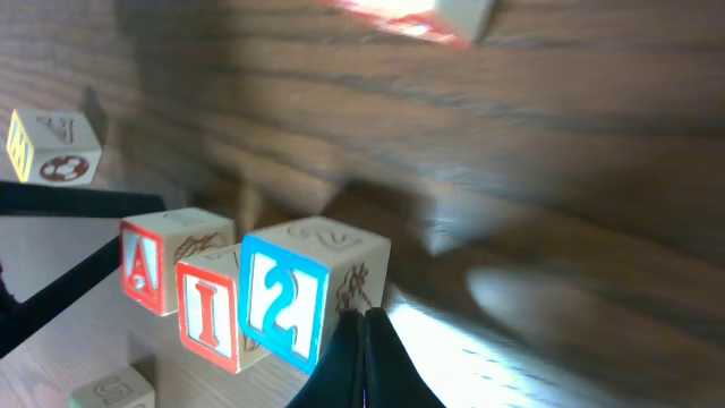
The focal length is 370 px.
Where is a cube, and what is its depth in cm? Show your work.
Position in the image: (207, 272)
Endpoints: (200, 254), (231, 372)
Size in pixels = √((231 − 200)² + (372 − 254)²) = 122 px
Actual size ≈ 3.7 cm
Distance = focal length × actual size / size in pixels = 370 × 3.7 / 122 = 11.2 cm
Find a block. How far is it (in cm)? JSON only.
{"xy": [313, 270], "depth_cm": 8.4}
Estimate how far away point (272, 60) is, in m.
0.125
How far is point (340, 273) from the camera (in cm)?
8.6
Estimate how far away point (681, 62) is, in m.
0.069
